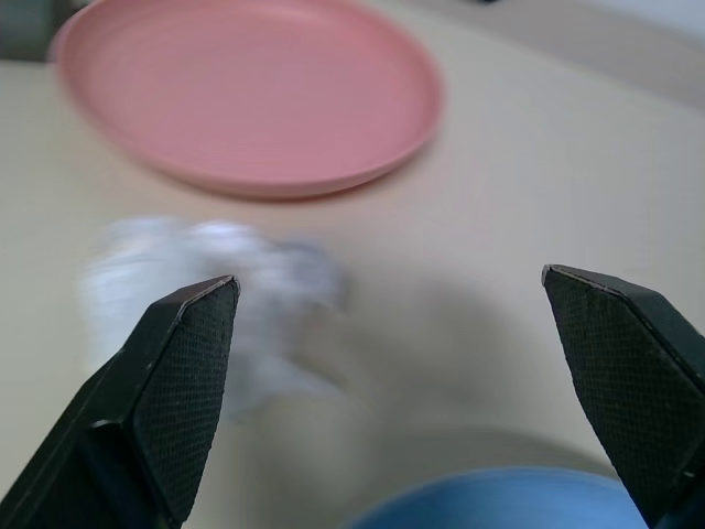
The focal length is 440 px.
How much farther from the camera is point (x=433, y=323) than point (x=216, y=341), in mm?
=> approx. 83 mm
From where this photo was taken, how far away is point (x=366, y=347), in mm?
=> approx. 161 mm
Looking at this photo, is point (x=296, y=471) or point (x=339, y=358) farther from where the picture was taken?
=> point (x=339, y=358)
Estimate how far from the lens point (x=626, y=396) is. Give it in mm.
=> approx. 72 mm
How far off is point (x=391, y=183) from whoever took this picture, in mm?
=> approx. 225 mm
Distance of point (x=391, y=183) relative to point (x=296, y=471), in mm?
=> approx. 148 mm
